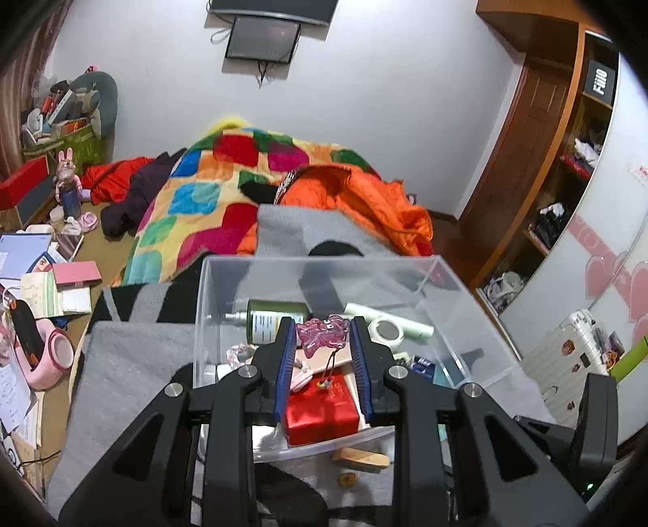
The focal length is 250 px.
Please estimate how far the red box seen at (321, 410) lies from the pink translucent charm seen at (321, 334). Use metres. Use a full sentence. The direct distance between the red box seen at (321, 410) and the pink translucent charm seen at (321, 334) works out to 0.08 m.
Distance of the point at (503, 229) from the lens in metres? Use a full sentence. The point at (503, 229) has a depth from the camera of 1.71 m.
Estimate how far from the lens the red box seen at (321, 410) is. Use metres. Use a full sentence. The camera sees the red box seen at (321, 410) at a depth of 0.16 m.
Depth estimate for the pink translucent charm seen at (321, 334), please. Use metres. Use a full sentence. The pink translucent charm seen at (321, 334) has a depth from the camera of 0.12 m.
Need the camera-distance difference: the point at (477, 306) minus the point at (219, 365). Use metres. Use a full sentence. From the viewpoint, the point at (477, 306) is farther than the point at (219, 365) by approximately 0.04 m.
